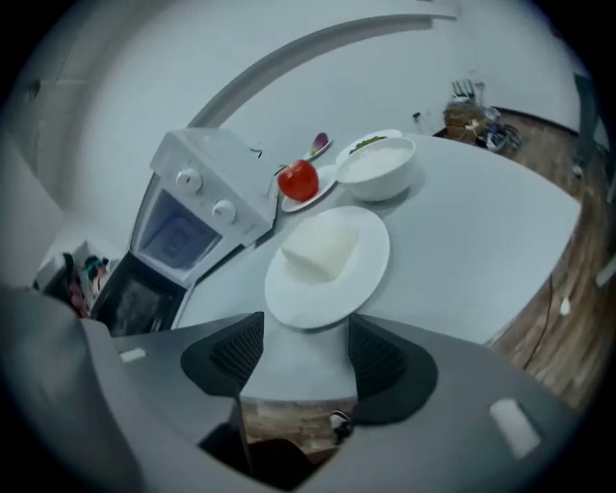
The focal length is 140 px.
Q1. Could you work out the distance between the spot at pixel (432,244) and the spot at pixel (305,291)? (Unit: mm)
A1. 133

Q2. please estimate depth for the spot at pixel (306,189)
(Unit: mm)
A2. 265

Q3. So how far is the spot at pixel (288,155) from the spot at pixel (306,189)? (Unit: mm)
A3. 1114

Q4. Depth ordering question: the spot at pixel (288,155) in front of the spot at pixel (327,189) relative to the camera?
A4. no

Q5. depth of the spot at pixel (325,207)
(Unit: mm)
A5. 240

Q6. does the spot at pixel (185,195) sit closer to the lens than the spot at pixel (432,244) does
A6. no

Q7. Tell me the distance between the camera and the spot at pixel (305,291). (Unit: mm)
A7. 152

